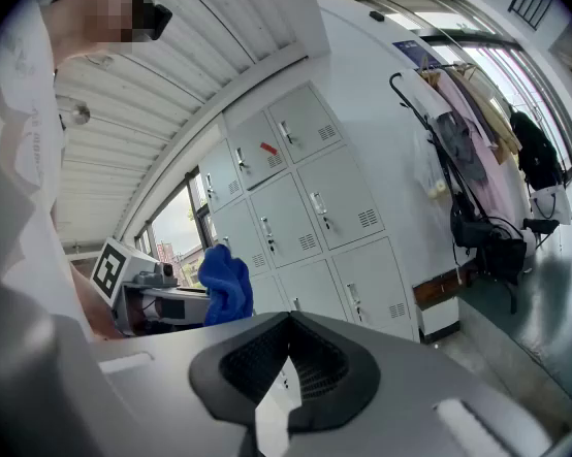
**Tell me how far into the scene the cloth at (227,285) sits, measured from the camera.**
5.3 inches or so.

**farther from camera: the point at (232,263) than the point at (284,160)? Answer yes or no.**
no

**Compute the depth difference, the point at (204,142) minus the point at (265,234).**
34.3 inches farther.

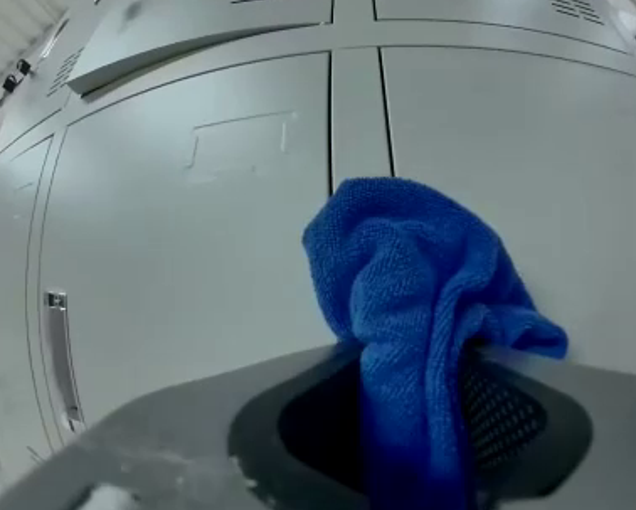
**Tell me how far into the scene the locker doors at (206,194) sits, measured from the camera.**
4.9 inches or so.

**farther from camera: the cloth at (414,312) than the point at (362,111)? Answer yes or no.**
no

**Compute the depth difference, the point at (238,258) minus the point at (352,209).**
1.2 inches farther.

